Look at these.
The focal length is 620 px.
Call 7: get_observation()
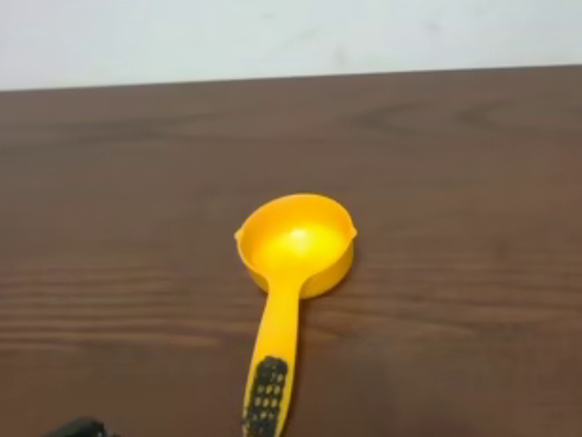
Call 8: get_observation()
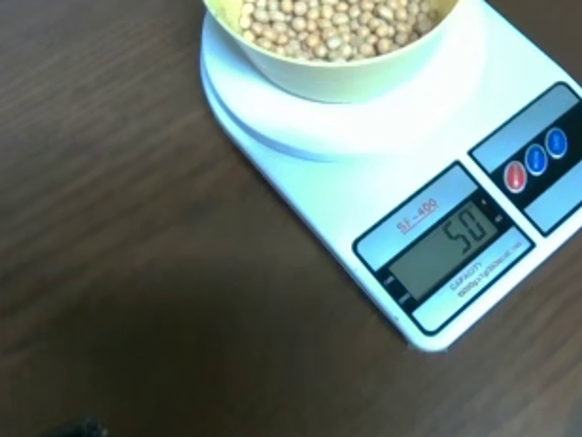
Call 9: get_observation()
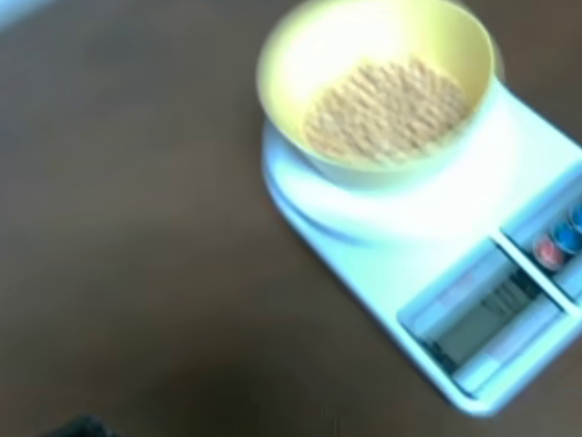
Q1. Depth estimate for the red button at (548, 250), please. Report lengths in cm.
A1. approximately 30 cm

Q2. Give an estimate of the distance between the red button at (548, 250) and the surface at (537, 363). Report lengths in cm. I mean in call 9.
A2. approximately 6 cm

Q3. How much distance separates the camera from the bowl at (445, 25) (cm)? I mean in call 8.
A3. approximately 24 cm

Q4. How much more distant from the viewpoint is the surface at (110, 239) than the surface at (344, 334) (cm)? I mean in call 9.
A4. approximately 7 cm

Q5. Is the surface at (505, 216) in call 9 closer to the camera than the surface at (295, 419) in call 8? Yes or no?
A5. no

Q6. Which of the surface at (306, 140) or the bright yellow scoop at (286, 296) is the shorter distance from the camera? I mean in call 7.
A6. the bright yellow scoop at (286, 296)

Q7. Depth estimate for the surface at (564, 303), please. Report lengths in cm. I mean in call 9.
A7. approximately 29 cm

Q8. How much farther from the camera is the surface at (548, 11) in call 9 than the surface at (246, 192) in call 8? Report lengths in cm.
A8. 10 cm

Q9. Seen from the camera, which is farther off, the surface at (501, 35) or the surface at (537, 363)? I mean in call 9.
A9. the surface at (501, 35)

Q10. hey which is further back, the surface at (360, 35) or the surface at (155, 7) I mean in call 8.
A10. the surface at (155, 7)

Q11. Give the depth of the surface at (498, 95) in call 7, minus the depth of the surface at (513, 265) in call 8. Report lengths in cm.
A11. 26 cm

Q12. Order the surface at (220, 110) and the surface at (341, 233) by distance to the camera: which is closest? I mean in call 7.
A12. the surface at (341, 233)

